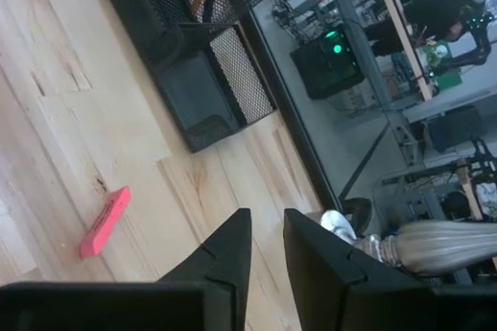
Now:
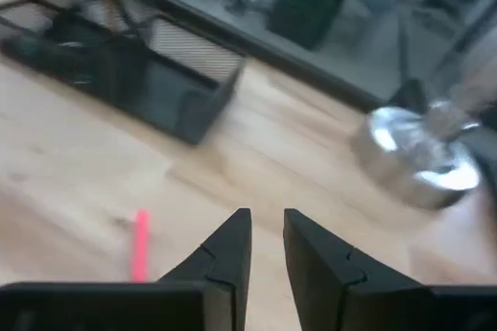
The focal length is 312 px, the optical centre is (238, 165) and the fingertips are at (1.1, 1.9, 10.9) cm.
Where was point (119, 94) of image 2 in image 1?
[163, 68]
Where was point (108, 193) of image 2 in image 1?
[106, 150]
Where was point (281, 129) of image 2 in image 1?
[258, 177]
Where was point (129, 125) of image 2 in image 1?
[153, 99]
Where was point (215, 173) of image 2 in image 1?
[192, 185]
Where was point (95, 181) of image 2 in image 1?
[100, 133]
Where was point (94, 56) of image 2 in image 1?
[169, 30]
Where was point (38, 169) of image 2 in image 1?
[64, 95]
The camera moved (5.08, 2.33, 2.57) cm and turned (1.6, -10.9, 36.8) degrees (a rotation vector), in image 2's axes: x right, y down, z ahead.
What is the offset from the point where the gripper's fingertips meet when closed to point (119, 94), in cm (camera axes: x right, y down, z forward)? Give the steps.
Same point in image 1: (163, 68)
Lens distortion: small
Without the rotation = (163, 68) rotated by (-1.6, 10.9, -36.8) degrees = (182, 124)
Parallax in x = 182 - 119 = 63 px
Pixels from centre = 182 - 238 = -56 px
Depth = (focal length * move right - pixels from centre * move ahead) / parallax = (312 * 5.08 - (-56) * 2.57) / 63 = (1584.96 - (-143.92)) / 63 = 1728.88 / 63 = 27.4 cm
Right of the camera = (x - centre x) * depth / focal length = (119 - 238) * 27.4 / 312 = -10.5 cm
Down from the camera = (y - centre y) * depth / focal length = (94 - 165) * 27.4 / 312 = -6.2 cm
Offset = (right, down, depth) - fingertips = (-10.5, -6.2, 27.4) - (1.1, 1.9, 10.9) = (-11.6, -8.1, 16.5) cm
Between the fingers? no
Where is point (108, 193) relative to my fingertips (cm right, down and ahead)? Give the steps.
Same point in image 1: (106, 150)
Lens distortion: small
Without the rotation = (106, 150) rotated by (-1.6, 10.9, -36.8) degrees = (186, 219)
Parallax in x = 186 - 108 = 78 px
Pixels from centre = 186 - 238 = -52 px
Depth = (focal length * move right - pixels from centre * move ahead) / parallax = (312 * 5.08 - (-52) * 2.57) / 78 = (1584.96 - (-133.64)) / 78 = 1718.6 / 78 = 22.0 cm
Right of the camera = (x - centre x) * depth / focal length = (108 - 238) * 22.0 / 312 = -9.2 cm
Down from the camera = (y - centre y) * depth / focal length = (193 - 165) * 22.0 / 312 = 2.0 cm
Offset = (right, down, depth) - fingertips = (-9.2, 2.0, 22.0) - (1.1, 1.9, 10.9) = (-10.3, 0.1, 11.1) cm
Between the fingers? no
